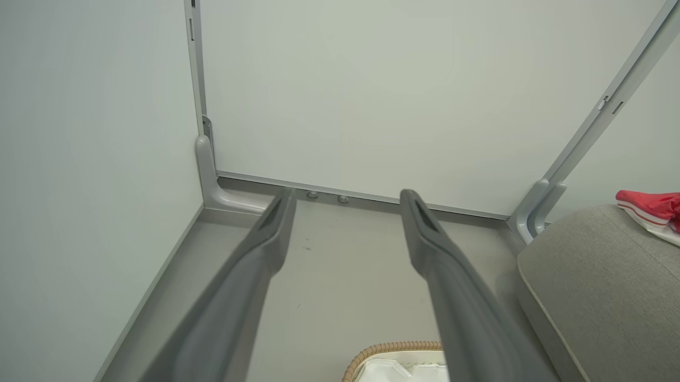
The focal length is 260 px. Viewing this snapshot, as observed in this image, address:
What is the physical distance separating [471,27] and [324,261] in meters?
0.62

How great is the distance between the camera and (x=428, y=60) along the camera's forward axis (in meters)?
0.56

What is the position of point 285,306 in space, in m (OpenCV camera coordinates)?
(-0.115, 0.261, 0.541)

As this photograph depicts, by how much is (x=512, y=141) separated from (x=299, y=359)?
0.73m

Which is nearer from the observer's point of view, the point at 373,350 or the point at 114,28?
the point at 114,28

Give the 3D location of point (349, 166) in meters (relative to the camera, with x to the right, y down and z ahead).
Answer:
(0.027, -0.047, 0.720)

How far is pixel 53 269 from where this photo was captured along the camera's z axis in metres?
0.24

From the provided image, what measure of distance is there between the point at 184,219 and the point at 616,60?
3.386 ft

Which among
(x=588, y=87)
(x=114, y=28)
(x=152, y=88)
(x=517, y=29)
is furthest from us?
(x=588, y=87)

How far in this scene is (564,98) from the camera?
0.62 m

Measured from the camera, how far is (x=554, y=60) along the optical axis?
565 millimetres

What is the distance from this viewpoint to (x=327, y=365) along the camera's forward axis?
46.9 centimetres

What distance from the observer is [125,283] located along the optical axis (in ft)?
1.19

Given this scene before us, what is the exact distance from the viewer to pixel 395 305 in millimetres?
593

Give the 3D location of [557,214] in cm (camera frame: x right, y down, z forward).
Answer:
(72.3, 10.6, 83.8)

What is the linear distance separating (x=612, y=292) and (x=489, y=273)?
12.78 inches

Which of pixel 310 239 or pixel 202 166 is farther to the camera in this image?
pixel 310 239

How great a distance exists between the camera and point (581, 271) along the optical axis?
0.46 meters

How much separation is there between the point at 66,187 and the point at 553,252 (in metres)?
0.78

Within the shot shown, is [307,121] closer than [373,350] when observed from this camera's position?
No

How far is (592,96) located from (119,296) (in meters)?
1.05

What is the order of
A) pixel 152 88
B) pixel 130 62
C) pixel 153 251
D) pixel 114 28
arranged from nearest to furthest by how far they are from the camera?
pixel 114 28
pixel 130 62
pixel 152 88
pixel 153 251

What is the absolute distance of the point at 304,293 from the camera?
22.54 inches
